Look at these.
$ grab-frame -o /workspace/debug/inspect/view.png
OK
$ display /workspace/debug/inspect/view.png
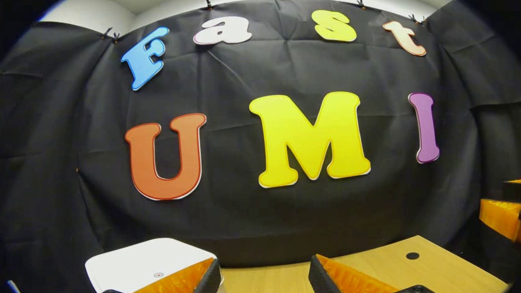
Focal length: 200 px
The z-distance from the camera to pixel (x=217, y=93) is 61 centimeters.
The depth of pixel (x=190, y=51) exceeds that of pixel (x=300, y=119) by 11 centimeters.
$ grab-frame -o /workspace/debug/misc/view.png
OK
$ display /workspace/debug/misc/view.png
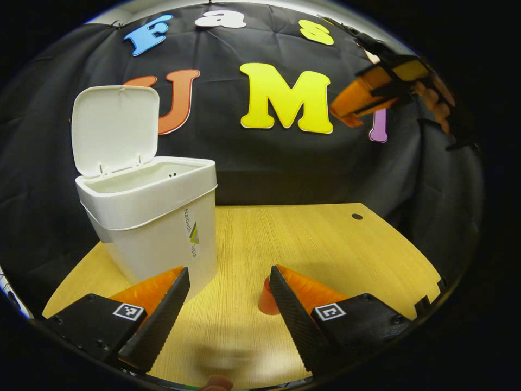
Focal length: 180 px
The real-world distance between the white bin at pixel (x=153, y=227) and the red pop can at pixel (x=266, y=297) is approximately 21 centimeters.
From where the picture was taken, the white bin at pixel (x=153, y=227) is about 16 centimeters away.
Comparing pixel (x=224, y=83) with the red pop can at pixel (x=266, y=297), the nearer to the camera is the red pop can at pixel (x=266, y=297).
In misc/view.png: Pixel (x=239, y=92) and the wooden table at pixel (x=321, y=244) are 60 centimeters apart.
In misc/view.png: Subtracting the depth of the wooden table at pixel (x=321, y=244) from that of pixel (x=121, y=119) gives -28 centimeters.
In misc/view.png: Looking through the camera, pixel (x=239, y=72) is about 45 centimeters away.
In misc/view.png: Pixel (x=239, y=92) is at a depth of 48 centimeters.
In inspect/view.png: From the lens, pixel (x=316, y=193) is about 53 centimeters away.
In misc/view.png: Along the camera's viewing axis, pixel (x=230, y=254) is 43 centimeters out.
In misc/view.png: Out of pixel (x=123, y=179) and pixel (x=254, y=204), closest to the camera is pixel (x=123, y=179).
